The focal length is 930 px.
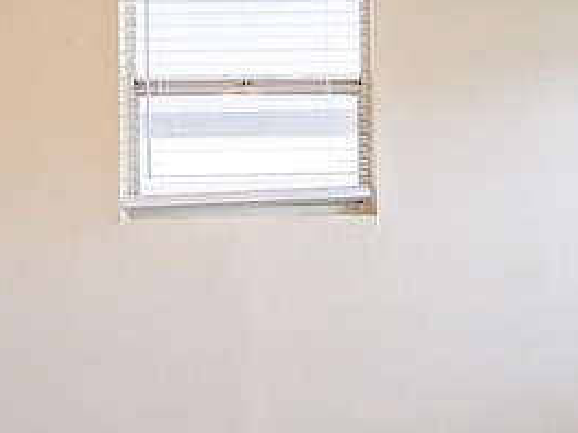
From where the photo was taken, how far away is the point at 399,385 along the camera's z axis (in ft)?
10.5

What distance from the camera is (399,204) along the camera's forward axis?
322 cm

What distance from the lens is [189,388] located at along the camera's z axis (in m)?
3.16

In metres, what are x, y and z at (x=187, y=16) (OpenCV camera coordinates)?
(-0.36, -0.70, 3.25)

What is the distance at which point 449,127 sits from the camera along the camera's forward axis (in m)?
3.23

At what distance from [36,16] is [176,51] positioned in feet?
1.62

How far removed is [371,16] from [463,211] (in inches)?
29.0

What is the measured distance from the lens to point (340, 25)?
10.8 ft

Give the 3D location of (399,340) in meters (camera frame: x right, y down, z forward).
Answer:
(0.37, 0.42, 3.21)

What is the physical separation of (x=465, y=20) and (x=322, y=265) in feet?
3.17

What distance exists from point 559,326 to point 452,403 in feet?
1.46

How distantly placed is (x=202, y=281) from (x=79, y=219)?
18.4 inches

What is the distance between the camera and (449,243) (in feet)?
10.6

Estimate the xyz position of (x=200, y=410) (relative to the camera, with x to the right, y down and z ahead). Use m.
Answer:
(-0.30, 0.66, 3.16)

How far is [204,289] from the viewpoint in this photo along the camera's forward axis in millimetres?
3174

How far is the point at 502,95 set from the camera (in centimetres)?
324

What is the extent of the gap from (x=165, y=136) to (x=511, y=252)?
125 centimetres

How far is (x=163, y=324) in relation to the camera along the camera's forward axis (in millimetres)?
3162
